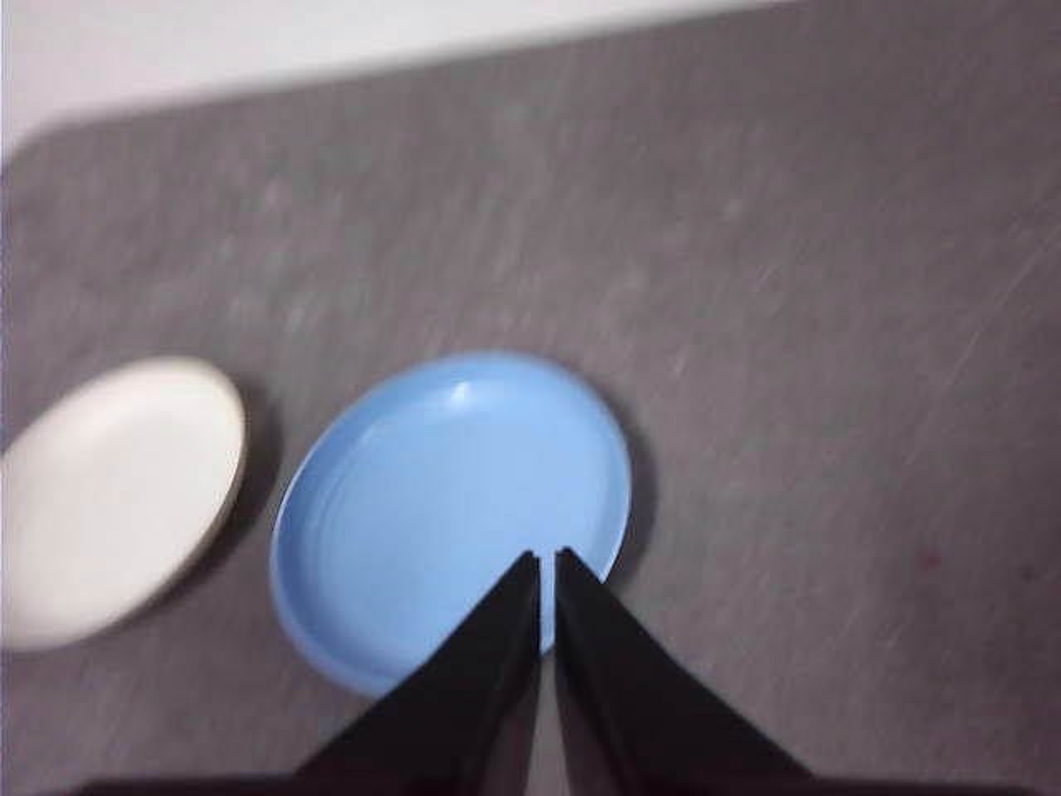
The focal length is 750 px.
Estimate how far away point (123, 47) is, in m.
0.801
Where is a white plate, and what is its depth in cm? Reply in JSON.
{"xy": [123, 476], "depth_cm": 50.7}
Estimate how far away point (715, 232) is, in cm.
49.9
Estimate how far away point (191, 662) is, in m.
0.414
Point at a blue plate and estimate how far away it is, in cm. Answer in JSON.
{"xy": [473, 460], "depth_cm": 43.6}
